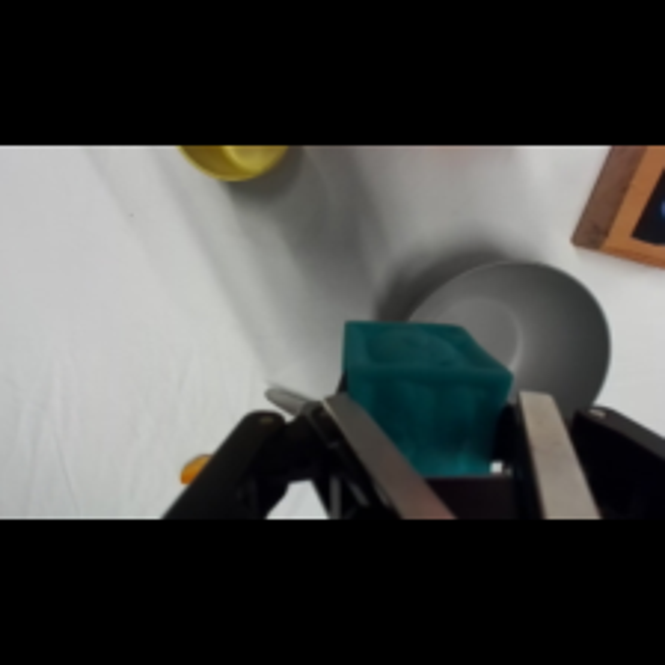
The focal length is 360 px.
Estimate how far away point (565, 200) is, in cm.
31.0
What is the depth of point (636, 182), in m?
0.274
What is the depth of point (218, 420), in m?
0.368
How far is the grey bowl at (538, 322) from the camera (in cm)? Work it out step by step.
True size ≈ 14.2 cm
Edges: (463, 276), (604, 380)
Size in the image = √((604 − 463)² + (380 − 276)²) = 175 px
Depth = focal length × true size ÷ size in the image = 360 × 14.2 ÷ 175 = 29.2 cm
